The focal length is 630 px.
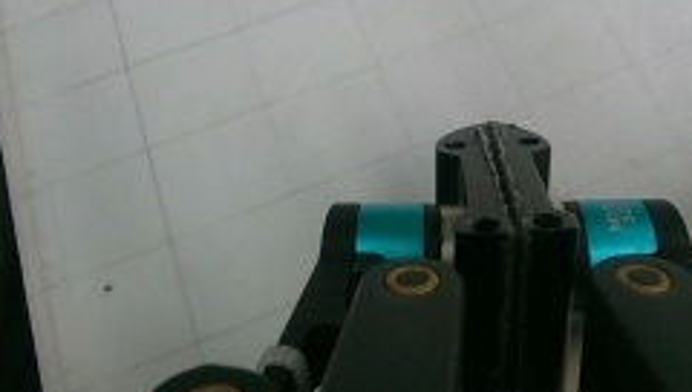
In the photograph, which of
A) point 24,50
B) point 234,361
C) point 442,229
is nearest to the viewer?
point 442,229

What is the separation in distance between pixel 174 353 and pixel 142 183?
0.109ft

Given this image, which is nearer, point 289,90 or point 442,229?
point 442,229

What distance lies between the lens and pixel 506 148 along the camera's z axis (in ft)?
0.286

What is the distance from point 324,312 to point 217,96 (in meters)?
0.068

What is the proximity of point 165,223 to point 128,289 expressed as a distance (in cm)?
1.3

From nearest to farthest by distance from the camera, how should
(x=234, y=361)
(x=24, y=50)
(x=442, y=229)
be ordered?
(x=442, y=229) < (x=234, y=361) < (x=24, y=50)

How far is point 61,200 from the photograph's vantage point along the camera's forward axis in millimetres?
127

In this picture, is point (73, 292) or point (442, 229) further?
point (73, 292)

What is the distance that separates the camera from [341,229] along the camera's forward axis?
0.085 m

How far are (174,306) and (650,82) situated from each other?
0.100 metres

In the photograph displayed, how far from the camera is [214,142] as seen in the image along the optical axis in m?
0.127

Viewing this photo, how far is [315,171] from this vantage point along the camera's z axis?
0.399 feet

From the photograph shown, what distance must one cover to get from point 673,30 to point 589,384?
0.085 metres

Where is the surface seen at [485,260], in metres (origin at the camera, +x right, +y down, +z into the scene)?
(0.016, 0.008, 0.073)

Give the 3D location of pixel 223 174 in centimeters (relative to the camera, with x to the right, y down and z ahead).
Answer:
(-2.3, -0.4, 12.4)

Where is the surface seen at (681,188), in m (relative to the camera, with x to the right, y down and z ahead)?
(0.063, -0.001, 0.111)

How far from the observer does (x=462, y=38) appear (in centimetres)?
12.7

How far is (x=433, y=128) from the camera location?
4.77 inches

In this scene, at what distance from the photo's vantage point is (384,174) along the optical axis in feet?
0.393

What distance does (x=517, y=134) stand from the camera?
9.0 cm

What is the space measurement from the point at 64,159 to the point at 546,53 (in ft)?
0.322
